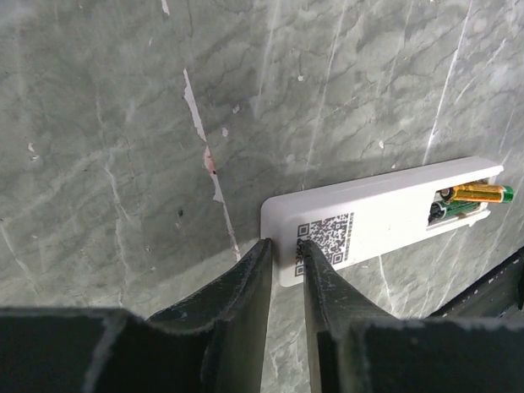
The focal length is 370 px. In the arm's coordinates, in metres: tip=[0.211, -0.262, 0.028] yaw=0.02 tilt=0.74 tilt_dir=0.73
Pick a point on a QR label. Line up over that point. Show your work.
QR label: pixel (326, 231)
Spot straight below the gripper: (287, 247)
Error right in the image ≈ 0.017 m
Error up in the image ≈ 0.005 m
Image right, in the arm's axes = (cos(yaw), sin(yaw)) = (cos(0.02), sin(0.02)) = (1.000, 0.020)
Image up, in the arm's axes = (-sin(yaw), cos(yaw)) = (-0.020, 1.000)
Move = error right × image right + error up × image up = 0.017 × (1.000, 0.020) + 0.005 × (-0.020, 1.000) = (0.017, 0.005) m
Goal = tip + move = (0.211, -0.262) + (0.017, 0.005) = (0.228, -0.257) m
Length of the move = √(0.017² + 0.005²) = 0.018 m
Lined up to begin with (within 0.02 m)? 0.018 < 0.02, so yes
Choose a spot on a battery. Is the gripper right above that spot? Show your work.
Battery: pixel (471, 192)
Spot straight below the gripper: (287, 247)
Error right in the image ≈ 0.116 m
Error up in the image ≈ 0.001 m
Image right, in the arm's axes = (cos(yaw), sin(yaw)) = (cos(0.02), sin(0.02)) = (1.000, 0.020)
Image up, in the arm's axes = (-sin(yaw), cos(yaw)) = (-0.020, 1.000)
Move = error right × image right + error up × image up = 0.116 × (1.000, 0.020) + 0.001 × (-0.020, 1.000) = (0.116, 0.003) m
Goal = tip + move = (0.211, -0.262) + (0.116, 0.003) = (0.327, -0.259) m
Length of the move = √(0.116² + 0.003²) = 0.116 m
Lined up (within 0.02 m)? 0.116 ≥ 0.02, so no
